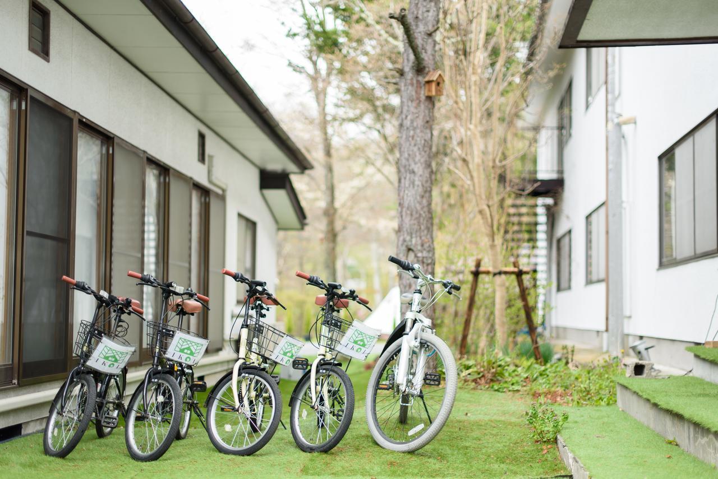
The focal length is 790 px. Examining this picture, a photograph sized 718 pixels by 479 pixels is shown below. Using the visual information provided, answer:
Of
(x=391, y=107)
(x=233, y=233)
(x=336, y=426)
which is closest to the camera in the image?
(x=336, y=426)

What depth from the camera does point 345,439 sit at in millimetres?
5379

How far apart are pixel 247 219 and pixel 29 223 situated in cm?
713

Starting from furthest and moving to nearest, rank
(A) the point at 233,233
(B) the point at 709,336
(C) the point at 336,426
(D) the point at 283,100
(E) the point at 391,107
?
(D) the point at 283,100 → (E) the point at 391,107 → (A) the point at 233,233 → (B) the point at 709,336 → (C) the point at 336,426

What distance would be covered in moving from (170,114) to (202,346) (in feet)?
13.7

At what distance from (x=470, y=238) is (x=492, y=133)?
65.9 inches

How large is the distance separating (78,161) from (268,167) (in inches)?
263

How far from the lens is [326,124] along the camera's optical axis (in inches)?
779

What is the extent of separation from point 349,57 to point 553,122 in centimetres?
639

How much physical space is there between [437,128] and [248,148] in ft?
18.5

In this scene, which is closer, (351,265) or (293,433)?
(293,433)

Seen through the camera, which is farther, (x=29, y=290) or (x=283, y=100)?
(x=283, y=100)

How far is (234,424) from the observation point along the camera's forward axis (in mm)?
5016

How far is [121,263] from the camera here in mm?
7070

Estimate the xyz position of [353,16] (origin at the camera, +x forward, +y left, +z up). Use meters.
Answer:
(14.50, 0.10, 4.08)

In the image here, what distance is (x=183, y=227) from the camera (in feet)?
29.6

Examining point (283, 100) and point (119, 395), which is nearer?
point (119, 395)

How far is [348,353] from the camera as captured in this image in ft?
16.8

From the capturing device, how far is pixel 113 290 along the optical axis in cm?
683

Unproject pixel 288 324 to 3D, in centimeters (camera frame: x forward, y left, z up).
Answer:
(2383, 211, -256)

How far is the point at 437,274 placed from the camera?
37.4 feet

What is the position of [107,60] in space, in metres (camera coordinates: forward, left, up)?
(6.82, 2.16, 1.54)

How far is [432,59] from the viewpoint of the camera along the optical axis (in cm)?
844
